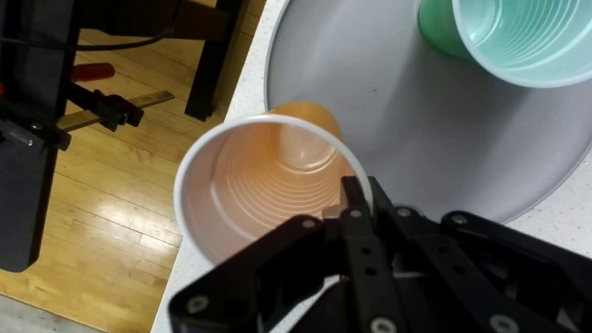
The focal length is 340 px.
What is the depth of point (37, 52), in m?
0.296
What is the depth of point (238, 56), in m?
1.122
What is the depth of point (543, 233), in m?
0.312
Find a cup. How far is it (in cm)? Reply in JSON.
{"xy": [264, 167], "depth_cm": 23.1}
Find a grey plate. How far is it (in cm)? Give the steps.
Location: (469, 142)
Edges: (272, 40), (568, 176)
Apparent size = sqrt((568 - 272)^2 + (176 - 40)^2) = 326 px
Real size: about 26.4 cm
Distance from the camera = focal length * real size / apparent size = 340 * 26.4 / 326 = 27.5 cm
